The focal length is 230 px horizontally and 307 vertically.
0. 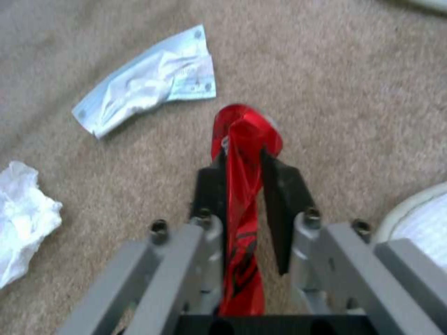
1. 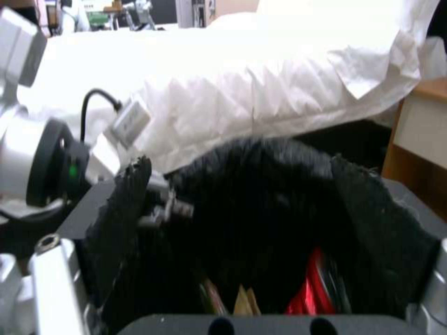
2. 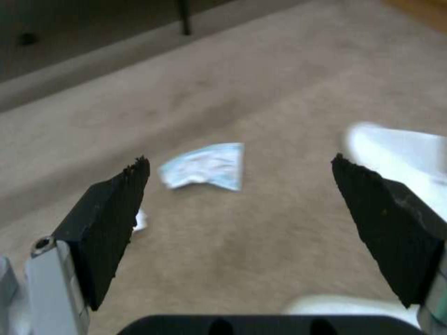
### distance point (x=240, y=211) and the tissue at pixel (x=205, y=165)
9.9cm

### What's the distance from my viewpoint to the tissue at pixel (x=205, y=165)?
I'd say 44.3cm.

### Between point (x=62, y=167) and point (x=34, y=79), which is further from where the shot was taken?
I think point (x=34, y=79).

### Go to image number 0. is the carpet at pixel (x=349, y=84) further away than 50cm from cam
no

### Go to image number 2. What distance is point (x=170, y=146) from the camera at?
Maybe 49.8cm.

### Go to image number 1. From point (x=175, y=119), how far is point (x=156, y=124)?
Just about 5.1cm.

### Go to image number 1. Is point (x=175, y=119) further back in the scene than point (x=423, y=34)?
no

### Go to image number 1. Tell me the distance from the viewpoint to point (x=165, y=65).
I'd say 57.9cm.

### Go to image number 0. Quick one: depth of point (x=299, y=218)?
8.6cm from the camera.

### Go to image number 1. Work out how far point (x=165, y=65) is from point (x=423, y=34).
Close to 98.9cm.

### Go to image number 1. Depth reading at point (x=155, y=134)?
It's roughly 59.0cm from the lens.

